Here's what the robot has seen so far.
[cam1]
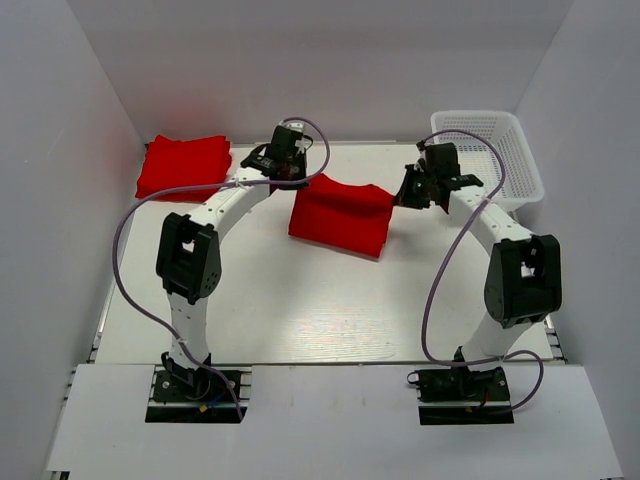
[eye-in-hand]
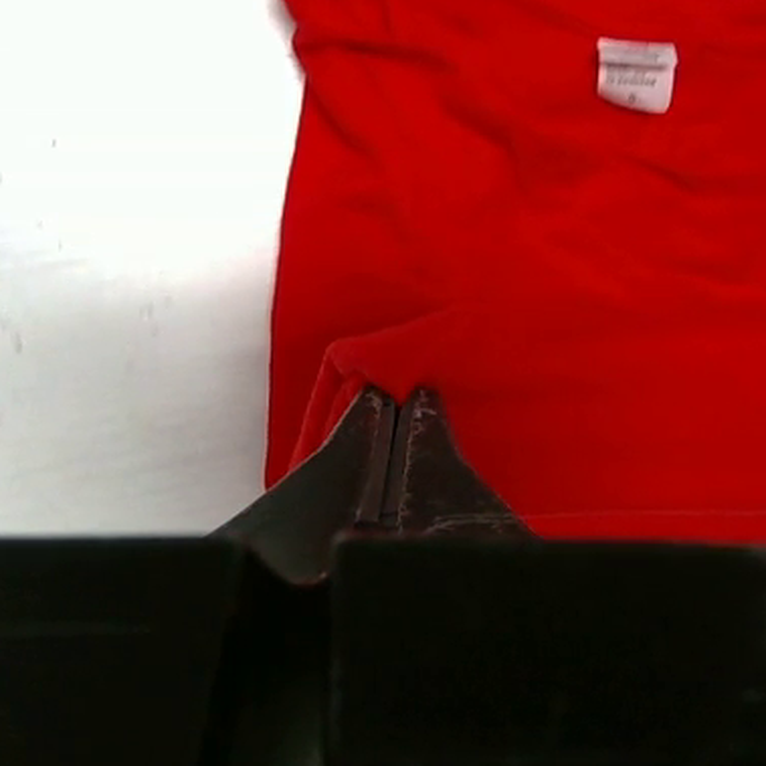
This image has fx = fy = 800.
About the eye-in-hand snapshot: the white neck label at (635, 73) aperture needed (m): 0.028
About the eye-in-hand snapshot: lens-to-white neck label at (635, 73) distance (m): 0.281
